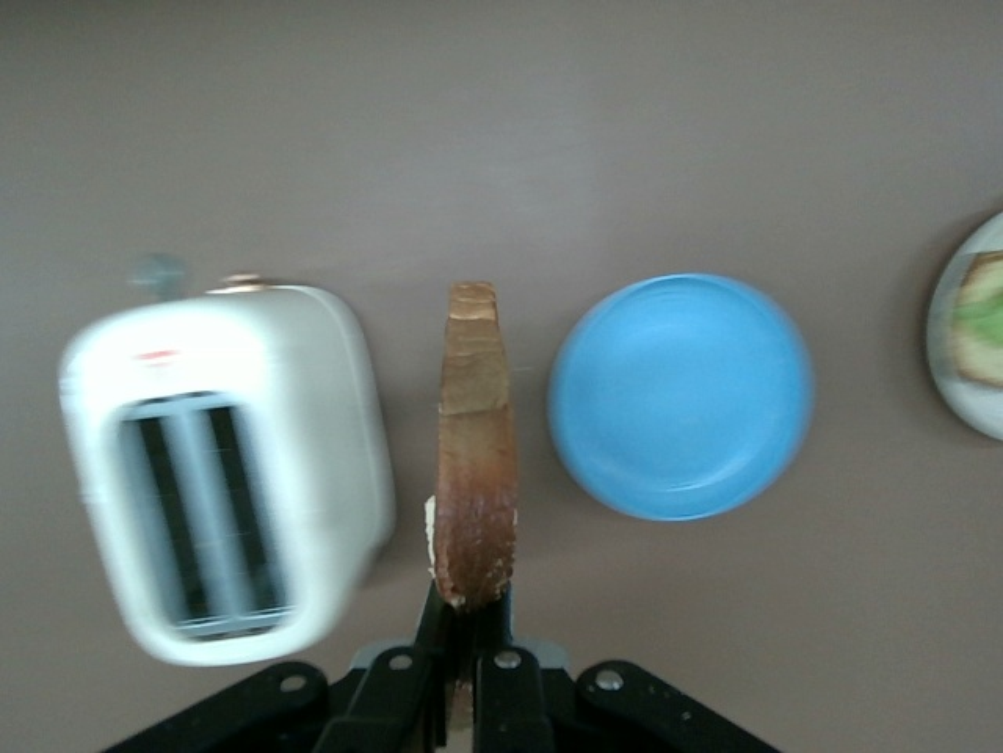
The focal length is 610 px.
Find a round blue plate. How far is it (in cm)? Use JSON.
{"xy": [680, 380], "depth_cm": 49.0}
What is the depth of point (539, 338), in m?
0.489
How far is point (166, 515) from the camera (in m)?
0.350
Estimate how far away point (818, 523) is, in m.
0.520
